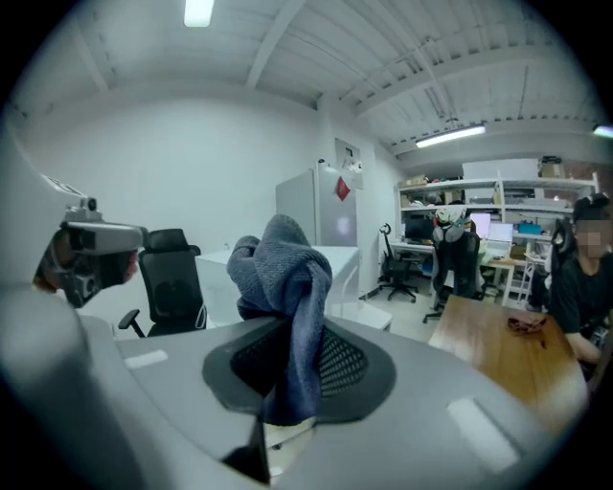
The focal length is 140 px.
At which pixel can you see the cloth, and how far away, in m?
[283, 273], 0.086 m

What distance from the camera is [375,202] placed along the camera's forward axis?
1.963 metres

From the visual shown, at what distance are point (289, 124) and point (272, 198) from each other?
36.87 inches

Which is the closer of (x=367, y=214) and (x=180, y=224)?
(x=180, y=224)

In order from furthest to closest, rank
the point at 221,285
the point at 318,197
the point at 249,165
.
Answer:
the point at 249,165
the point at 318,197
the point at 221,285

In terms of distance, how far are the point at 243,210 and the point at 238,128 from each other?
0.830m

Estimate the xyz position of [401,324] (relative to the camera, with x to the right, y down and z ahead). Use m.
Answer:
(1.092, 0.930, 1.331)

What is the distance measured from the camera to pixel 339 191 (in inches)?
40.84

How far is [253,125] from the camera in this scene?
1.184m

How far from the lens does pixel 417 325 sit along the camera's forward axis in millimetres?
1249

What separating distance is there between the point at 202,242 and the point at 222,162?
0.737 m

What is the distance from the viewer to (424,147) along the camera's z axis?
225.4cm

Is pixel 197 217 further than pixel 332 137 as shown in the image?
No

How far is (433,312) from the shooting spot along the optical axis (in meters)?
1.388

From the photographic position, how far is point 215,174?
108.2cm

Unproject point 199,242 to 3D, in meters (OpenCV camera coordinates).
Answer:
(-0.899, -0.004, 1.069)

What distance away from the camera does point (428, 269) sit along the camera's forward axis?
2.163 m

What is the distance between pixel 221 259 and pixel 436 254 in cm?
183.3
